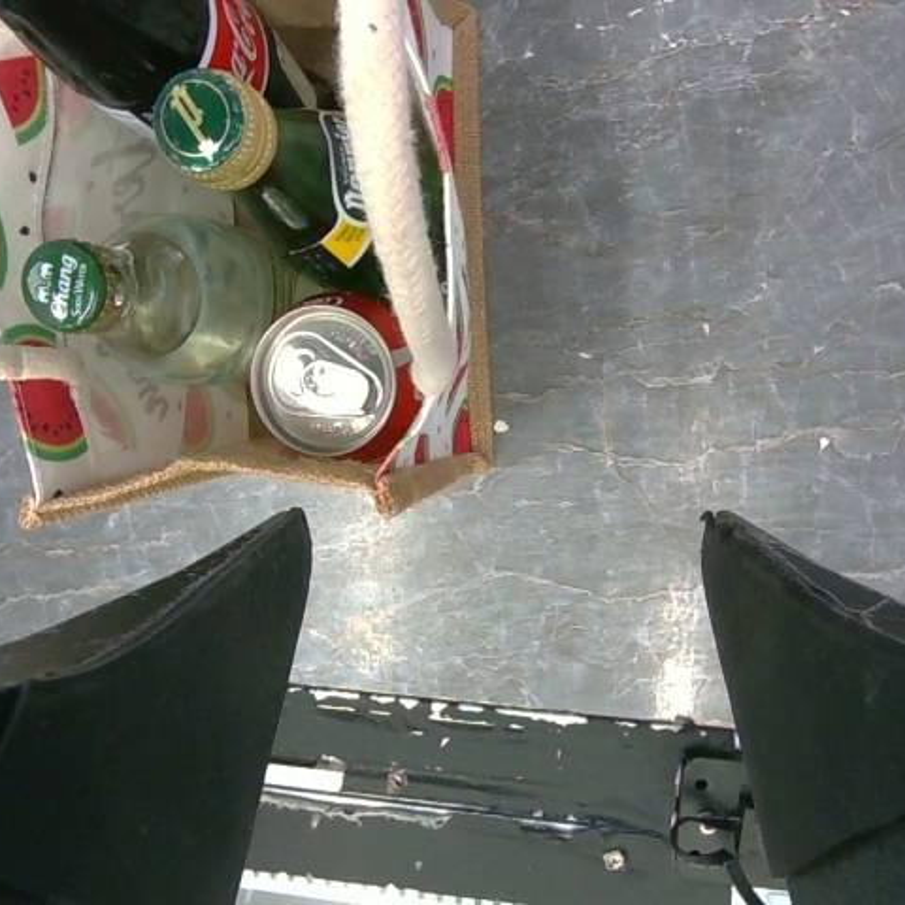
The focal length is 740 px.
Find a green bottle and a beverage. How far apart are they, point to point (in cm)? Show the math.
Green bottle: at (283, 161), depth ≈ 21.5 cm
Beverage: at (180, 293), depth ≈ 24.6 cm
Gap across the image ≈ 5.5 cm
Depth gap = 24.6 - 21.5 = 3.1 cm
Straight-line distance = √(gap across the image² + depth gap²) = √(5.5² + 3.1²) = 6.3 cm
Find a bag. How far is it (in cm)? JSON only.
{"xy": [112, 438], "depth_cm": 27.9}
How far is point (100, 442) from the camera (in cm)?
27.2
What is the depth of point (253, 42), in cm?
24.2
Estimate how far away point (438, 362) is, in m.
0.16
